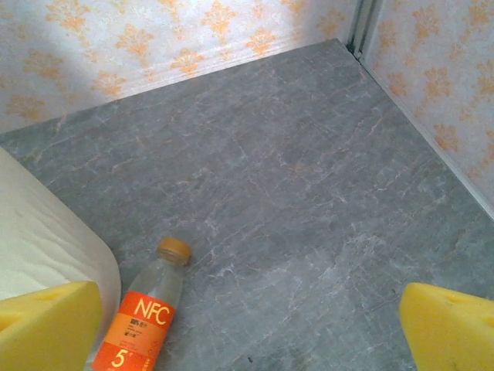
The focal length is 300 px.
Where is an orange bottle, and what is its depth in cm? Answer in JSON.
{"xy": [143, 317], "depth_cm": 30.6}
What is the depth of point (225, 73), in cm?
57.4
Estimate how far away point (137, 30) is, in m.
0.471
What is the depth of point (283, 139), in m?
0.485
